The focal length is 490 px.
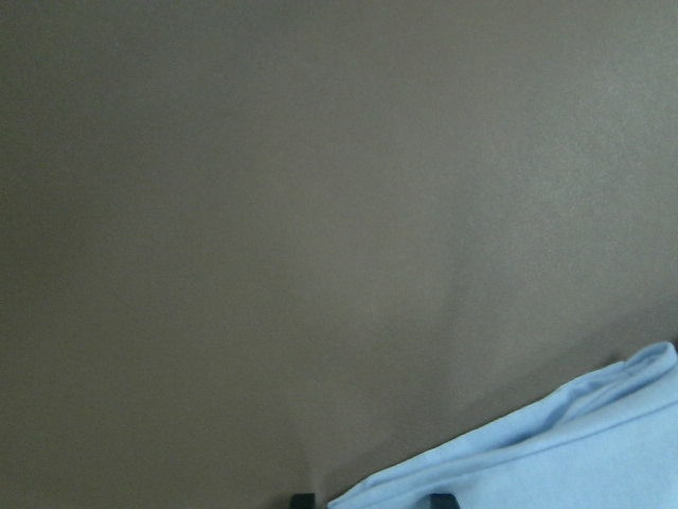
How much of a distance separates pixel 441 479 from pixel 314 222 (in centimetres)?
9.4

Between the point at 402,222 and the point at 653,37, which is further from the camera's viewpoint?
the point at 653,37

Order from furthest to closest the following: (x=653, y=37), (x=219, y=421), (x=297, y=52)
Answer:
(x=653, y=37)
(x=297, y=52)
(x=219, y=421)

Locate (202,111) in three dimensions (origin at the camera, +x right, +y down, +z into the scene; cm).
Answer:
(-4.6, -4.9, 16.6)

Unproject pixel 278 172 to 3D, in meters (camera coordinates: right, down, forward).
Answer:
(-0.021, -0.029, 0.168)

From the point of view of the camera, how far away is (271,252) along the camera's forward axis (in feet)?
0.538

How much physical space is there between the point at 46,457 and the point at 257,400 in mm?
63

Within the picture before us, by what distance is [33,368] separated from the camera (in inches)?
5.81

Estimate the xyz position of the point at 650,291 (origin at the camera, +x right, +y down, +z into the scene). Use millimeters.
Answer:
(118, 13, 186)

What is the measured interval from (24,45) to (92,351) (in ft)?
0.334

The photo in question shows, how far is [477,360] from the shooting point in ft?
0.560

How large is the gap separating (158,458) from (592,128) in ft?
0.635

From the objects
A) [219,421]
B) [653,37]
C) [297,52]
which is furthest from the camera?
[653,37]

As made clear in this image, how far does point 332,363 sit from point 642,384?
0.350 feet

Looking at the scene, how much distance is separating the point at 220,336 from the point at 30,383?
0.057 m

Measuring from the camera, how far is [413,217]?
0.174m

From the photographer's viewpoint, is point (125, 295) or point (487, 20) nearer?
point (125, 295)

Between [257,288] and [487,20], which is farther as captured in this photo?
[487,20]

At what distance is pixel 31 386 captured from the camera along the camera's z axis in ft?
0.481

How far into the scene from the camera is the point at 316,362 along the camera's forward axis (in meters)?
0.162

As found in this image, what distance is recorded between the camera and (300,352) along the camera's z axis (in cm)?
16.1

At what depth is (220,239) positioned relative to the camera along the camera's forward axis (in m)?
0.162

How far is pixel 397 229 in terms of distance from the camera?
172 mm
